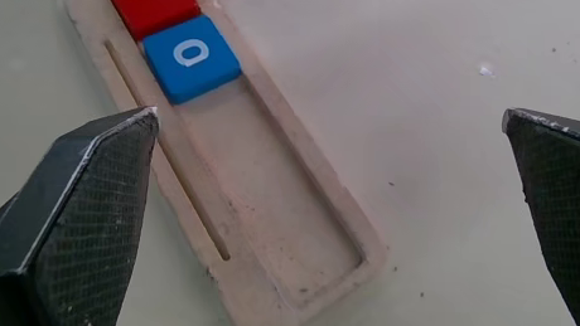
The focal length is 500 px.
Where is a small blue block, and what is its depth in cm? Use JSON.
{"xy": [191, 58], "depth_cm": 20.7}
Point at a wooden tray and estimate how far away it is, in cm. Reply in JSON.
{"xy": [283, 237], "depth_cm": 17.8}
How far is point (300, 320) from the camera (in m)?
0.165
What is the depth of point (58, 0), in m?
0.228
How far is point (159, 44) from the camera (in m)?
0.209
